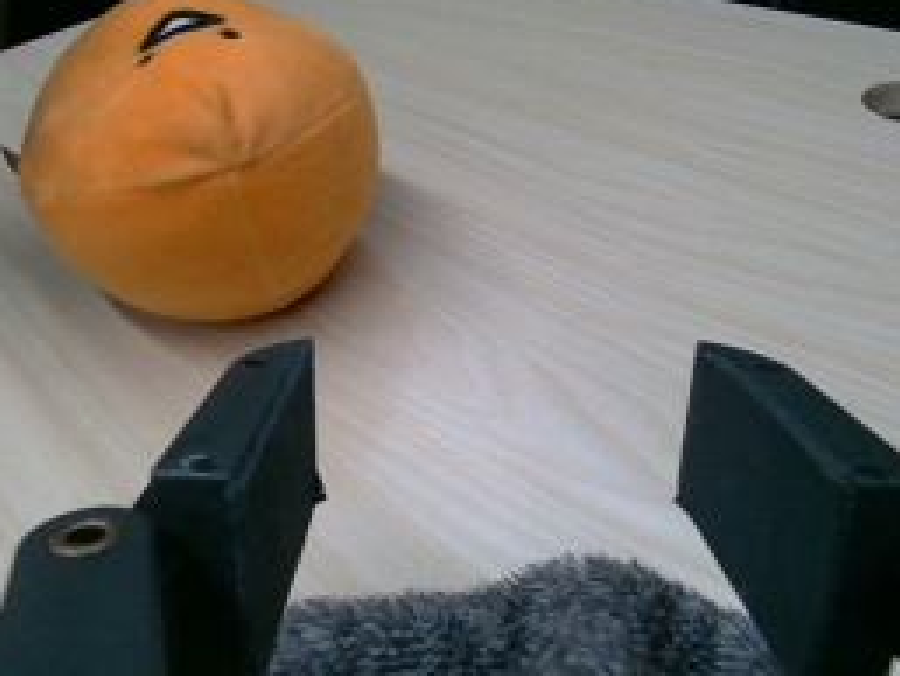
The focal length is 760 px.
toward the orange plush, the camera-relative depth direction for the grey fuzzy cloth seen at (572, 663): farther
The horizontal direction the orange plush must move in the image to reach the grey fuzzy cloth seen at (572, 663) is right.
The orange plush is the target; the vertical direction the grey fuzzy cloth seen at (572, 663) needs to travel in the image is up.
